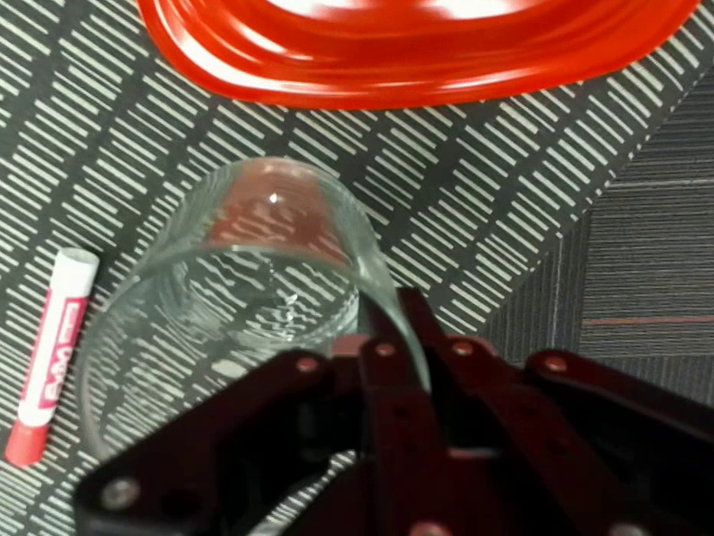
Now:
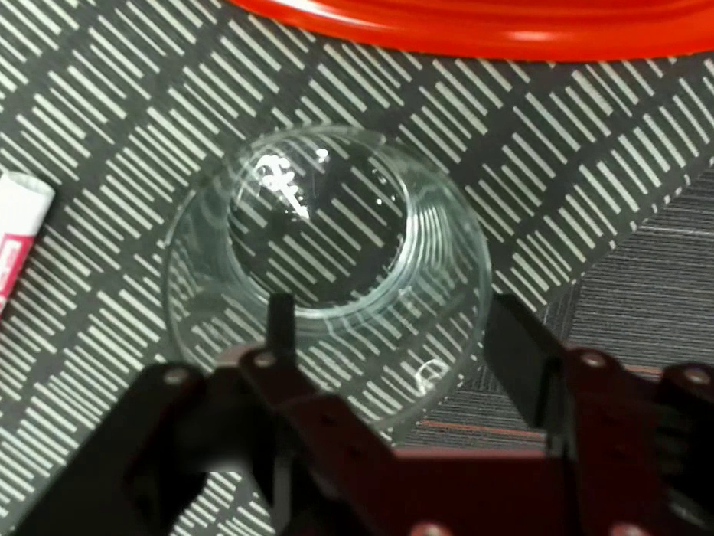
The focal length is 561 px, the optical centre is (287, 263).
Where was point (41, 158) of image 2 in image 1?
[85, 234]
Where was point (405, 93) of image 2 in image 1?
[367, 141]
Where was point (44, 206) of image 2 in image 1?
[92, 271]
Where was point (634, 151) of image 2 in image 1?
[561, 158]
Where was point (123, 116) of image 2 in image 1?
[145, 192]
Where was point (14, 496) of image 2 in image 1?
hidden
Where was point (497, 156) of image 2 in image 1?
[450, 179]
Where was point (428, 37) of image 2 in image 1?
[378, 97]
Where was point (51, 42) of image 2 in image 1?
[81, 143]
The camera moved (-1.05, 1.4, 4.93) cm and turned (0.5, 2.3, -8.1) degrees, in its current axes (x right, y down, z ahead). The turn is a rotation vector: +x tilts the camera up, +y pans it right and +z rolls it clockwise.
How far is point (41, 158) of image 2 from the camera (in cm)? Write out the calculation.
In image 1: (85, 234)
Lens distortion: small
Corrected for the turn = (85, 234) rotated by (-0.5, -2.3, 8.1) degrees = (65, 208)
Disparity in y = 208 - 158 = 50 px
Pixels from centre = 208 - 263 = -55 px
Depth = (focal length * move down - pixels from centre * move ahead) / disparity = (561 * 1.4 - (-55) * 4.93) / 50 = (785.4 - (-271.15)) / 50 = 1056.55 / 50 = 21.1 cm
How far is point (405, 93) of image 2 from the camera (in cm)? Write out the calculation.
In image 1: (367, 141)
Lens distortion: small
Corrected for the turn = (367, 141) rotated by (-0.5, -2.3, 8.1) degrees = (360, 158)
Disparity in y = 158 - 93 = 65 px
Pixels from centre = 158 - 263 = -105 px
Depth = (focal length * move down - pixels from centre * move ahead) / disparity = (561 * 1.4 - (-105) * 4.93) / 65 = (785.4 - (-517.65)) / 65 = 1303.05 / 65 = 20.0 cm
